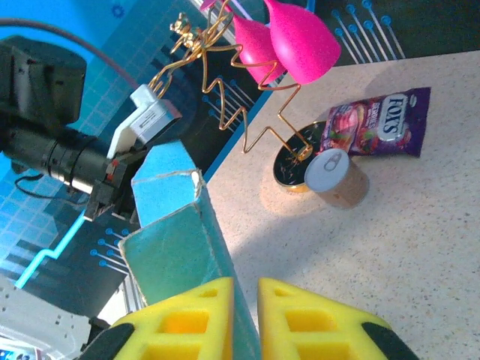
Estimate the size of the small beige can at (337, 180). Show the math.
Physical size ≈ 9.4 cm
Endpoints: (315, 158), (359, 202)
Size in pixels = √((359 - 315)² + (202 - 158)²) = 62 px
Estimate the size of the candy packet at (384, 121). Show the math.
Physical size ≈ 15.5 cm
Endpoints: (327, 120), (425, 122)
Size in pixels = √((425 - 327)² + (122 - 120)²) = 98 px
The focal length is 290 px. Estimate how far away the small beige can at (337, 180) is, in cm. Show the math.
Distance = focal length × physical size / size in pixels = 290 × 9.4 / 62 = 44.0 cm
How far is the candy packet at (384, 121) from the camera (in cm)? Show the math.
Distance = focal length × physical size / size in pixels = 290 × 15.5 / 98 = 45.9 cm
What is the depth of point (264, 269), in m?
0.51
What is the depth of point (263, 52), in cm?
48.9
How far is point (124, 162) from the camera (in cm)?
27.1
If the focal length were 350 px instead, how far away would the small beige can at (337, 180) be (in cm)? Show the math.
Distance = focal length × physical size / size in pixels = 350 × 9.4 / 62 = 53.1 cm
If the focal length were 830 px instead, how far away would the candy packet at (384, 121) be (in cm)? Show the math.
Distance = focal length × physical size / size in pixels = 830 × 15.5 / 98 = 131.3 cm
